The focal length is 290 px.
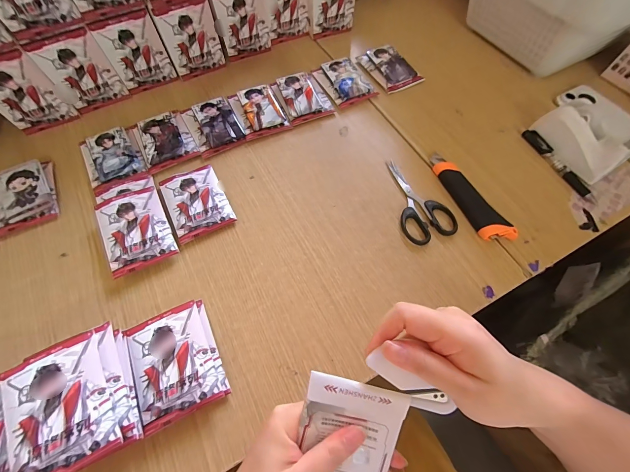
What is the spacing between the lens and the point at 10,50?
1.196ft

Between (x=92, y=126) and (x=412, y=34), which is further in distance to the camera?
(x=412, y=34)

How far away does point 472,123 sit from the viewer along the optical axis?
450 millimetres

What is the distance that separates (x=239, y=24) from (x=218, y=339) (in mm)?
487

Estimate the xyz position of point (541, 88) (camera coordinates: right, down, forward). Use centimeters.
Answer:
(38.7, -25.2, 49.7)

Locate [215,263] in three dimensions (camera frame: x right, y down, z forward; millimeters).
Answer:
(-120, 34, 351)

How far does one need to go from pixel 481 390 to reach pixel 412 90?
0.454 meters

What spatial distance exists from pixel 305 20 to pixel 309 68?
0.307 feet

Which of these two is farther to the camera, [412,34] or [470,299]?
[412,34]

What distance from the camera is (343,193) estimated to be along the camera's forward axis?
1.292 ft

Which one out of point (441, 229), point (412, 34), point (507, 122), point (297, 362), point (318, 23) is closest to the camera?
point (297, 362)

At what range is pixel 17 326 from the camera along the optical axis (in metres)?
0.321

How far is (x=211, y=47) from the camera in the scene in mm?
477

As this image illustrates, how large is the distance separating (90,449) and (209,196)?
0.889ft

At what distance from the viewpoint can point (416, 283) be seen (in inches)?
13.29

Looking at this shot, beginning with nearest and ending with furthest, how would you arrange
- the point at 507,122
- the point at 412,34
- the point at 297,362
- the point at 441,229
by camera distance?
the point at 297,362 → the point at 441,229 → the point at 507,122 → the point at 412,34

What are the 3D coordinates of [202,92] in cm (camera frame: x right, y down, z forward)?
(-18.9, -24.0, 48.8)

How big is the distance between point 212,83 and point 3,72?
0.864 ft

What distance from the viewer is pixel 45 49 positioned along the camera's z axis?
38.4cm

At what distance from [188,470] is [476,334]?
27.6 cm

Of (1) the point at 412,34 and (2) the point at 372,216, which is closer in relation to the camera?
(2) the point at 372,216

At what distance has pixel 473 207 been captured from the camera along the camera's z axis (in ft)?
1.221

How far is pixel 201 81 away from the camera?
499 mm
